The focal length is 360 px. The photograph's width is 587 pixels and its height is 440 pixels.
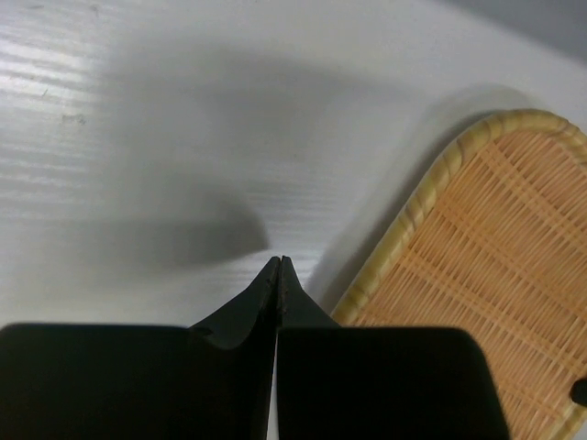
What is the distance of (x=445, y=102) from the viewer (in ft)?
0.565

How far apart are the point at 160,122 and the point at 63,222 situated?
49 mm

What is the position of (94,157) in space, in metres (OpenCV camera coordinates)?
(-0.069, -0.023, 0.125)

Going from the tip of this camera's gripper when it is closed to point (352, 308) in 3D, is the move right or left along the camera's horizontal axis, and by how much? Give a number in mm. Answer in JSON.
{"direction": "right", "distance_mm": 33}

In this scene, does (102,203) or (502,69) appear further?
(502,69)

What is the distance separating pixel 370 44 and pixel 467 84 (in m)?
0.058

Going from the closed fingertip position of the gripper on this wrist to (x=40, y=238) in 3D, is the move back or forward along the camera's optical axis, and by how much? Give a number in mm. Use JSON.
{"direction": "back", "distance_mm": 23}

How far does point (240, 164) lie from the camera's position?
145mm

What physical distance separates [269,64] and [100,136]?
0.218 ft

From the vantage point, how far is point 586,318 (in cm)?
23.7

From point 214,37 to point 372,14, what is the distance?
0.218ft

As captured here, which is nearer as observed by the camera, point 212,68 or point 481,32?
point 212,68

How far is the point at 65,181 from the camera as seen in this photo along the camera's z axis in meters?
0.124

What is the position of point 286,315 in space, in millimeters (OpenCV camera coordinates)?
(-2, 22, 85)

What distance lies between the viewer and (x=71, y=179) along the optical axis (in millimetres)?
124

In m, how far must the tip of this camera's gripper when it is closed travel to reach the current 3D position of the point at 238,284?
0.024

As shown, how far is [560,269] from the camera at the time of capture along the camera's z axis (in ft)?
0.726

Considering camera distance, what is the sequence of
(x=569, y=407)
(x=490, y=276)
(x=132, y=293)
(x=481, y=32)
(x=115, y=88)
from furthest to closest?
1. (x=569, y=407)
2. (x=490, y=276)
3. (x=481, y=32)
4. (x=132, y=293)
5. (x=115, y=88)

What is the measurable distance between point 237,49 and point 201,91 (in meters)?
0.020

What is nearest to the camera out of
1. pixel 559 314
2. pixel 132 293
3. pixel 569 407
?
pixel 132 293

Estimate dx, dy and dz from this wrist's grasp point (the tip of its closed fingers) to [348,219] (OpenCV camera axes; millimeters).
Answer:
(32, -18, 22)

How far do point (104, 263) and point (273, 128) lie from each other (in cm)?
8.4

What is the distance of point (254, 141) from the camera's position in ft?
0.472

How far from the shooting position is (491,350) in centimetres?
21.3

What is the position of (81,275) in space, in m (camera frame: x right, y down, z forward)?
(-0.080, 0.020, 0.135)

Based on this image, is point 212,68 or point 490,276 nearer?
point 212,68

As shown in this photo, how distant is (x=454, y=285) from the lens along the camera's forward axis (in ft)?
0.628
